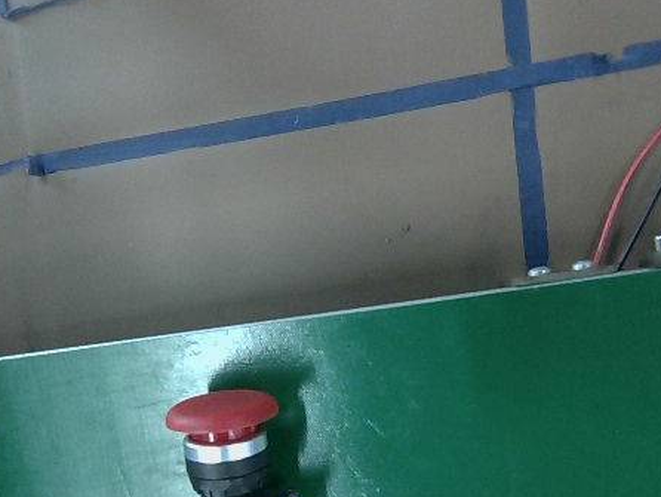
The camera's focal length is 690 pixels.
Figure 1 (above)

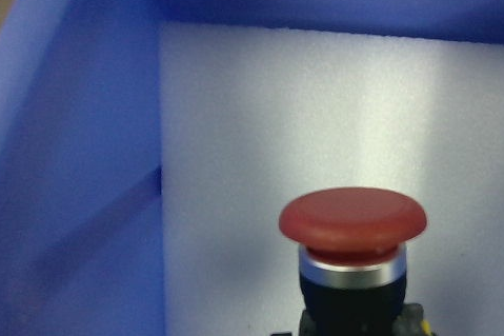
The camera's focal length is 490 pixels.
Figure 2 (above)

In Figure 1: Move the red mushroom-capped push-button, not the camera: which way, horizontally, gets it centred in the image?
right

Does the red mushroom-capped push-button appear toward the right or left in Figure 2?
right

